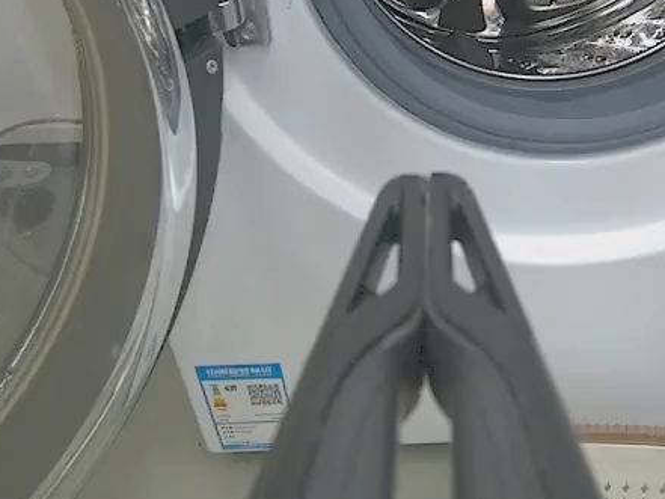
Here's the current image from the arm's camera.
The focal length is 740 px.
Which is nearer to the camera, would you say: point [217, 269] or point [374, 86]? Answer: Point [374, 86]
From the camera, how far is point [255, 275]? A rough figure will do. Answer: 0.54 metres
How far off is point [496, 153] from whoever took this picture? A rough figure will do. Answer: 0.48 metres
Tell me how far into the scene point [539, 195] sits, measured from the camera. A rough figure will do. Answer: 0.49 metres
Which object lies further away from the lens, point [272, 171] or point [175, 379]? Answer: Point [175, 379]
